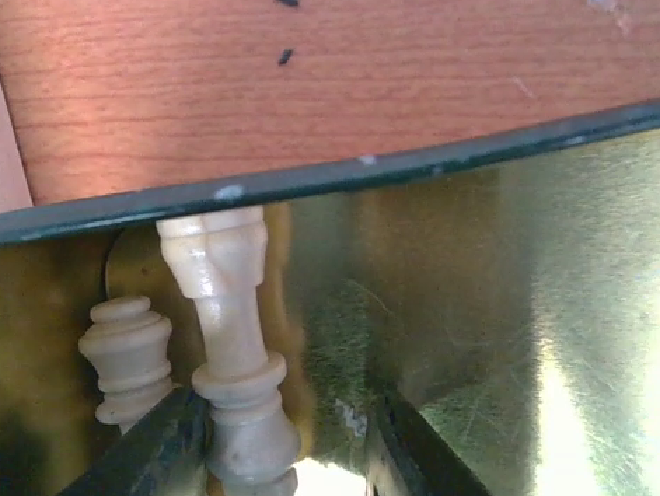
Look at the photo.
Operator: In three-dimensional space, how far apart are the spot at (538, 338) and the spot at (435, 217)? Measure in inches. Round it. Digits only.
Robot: 1
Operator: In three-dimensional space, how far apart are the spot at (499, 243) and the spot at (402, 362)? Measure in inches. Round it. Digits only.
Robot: 1
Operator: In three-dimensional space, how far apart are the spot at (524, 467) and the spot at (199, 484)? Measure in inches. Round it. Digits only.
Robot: 2
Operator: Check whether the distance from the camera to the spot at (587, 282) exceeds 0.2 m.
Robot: No
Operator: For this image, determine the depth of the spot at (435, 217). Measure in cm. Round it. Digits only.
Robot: 10
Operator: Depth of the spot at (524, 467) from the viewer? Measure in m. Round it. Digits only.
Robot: 0.10
